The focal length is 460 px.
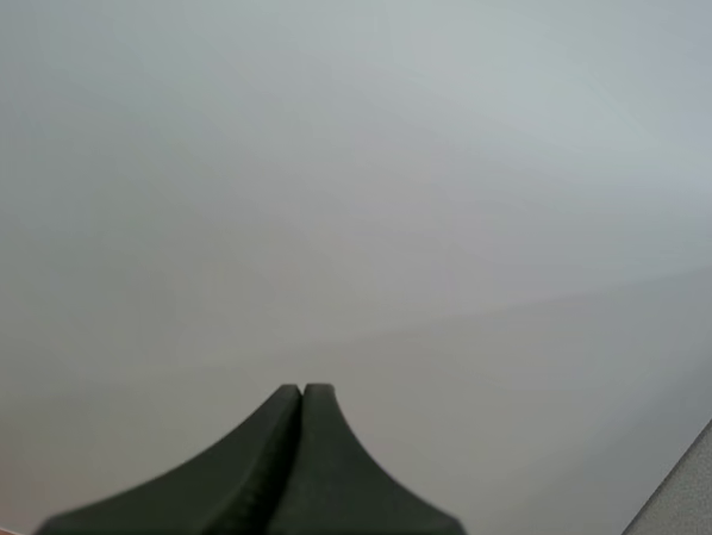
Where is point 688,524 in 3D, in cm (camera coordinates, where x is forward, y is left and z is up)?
(45.7, -33.7, -26.1)

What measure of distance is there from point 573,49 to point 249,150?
10.46 inches

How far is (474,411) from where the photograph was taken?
440mm

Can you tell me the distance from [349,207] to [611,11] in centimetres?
25.3

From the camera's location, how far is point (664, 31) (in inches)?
14.03

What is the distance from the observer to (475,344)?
421 mm

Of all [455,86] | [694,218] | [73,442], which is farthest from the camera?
[73,442]

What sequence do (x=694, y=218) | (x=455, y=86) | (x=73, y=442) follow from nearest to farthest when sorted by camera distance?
1. (x=455, y=86)
2. (x=694, y=218)
3. (x=73, y=442)

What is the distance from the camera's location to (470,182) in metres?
0.383

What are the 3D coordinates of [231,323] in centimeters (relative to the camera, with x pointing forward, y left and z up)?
(40.9, 11.0, -5.0)

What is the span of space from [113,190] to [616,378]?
18.93 inches

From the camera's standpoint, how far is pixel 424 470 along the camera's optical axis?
45.8 centimetres

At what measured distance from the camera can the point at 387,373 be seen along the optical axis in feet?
1.401

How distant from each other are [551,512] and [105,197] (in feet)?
1.738

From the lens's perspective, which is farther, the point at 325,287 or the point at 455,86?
the point at 325,287

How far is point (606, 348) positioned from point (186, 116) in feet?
1.376

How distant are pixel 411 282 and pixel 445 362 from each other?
0.280 ft

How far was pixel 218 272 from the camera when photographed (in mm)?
395

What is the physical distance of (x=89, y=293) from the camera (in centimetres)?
39.9

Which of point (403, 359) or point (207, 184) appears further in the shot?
point (403, 359)

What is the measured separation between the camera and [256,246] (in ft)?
1.279

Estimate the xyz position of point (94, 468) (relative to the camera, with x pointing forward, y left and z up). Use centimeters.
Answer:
(45.8, 26.4, -20.3)

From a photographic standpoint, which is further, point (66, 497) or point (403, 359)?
point (66, 497)
